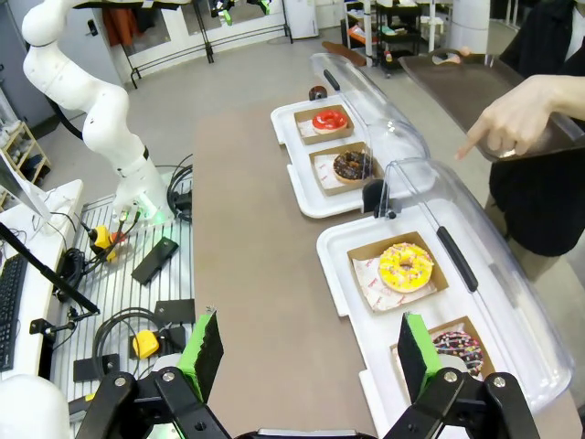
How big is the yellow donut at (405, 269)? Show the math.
Real size ~ 9.3 cm
Edges: (379, 261), (431, 274)
Size in the image = sqrt((431 - 379)**2 + (274 - 261)**2) = 54 px
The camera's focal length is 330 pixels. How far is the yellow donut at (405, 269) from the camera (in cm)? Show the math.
Depth = focal length * real size / size in the image = 330 * 9.3 / 54 = 56.8 cm
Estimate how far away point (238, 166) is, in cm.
83.7
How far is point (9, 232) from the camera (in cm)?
44.7
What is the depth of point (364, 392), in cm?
43.9
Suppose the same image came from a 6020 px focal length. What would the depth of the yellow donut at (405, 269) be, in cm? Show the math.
Depth = focal length * real size / size in the image = 6020 * 9.3 / 54 = 1036.8 cm
